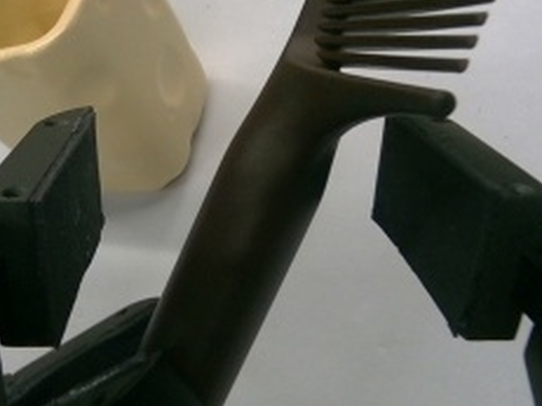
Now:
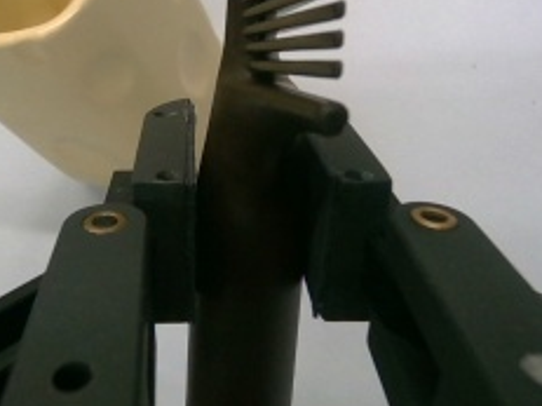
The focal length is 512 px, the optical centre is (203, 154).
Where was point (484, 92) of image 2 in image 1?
hidden
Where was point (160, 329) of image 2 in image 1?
hidden
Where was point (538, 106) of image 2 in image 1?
[482, 113]
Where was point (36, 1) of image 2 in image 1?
[21, 16]
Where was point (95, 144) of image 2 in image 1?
hidden
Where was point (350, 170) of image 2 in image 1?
on the gripper
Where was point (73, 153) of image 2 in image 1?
hidden
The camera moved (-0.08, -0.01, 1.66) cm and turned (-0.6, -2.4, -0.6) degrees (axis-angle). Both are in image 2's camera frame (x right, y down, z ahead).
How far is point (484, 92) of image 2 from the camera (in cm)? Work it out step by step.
In image 1: hidden, so can't triangulate
Estimated depth ≈ 21.2 cm
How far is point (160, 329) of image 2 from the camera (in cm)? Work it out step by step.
In image 1: hidden, so can't triangulate
Estimated depth ≈ 21.3 cm
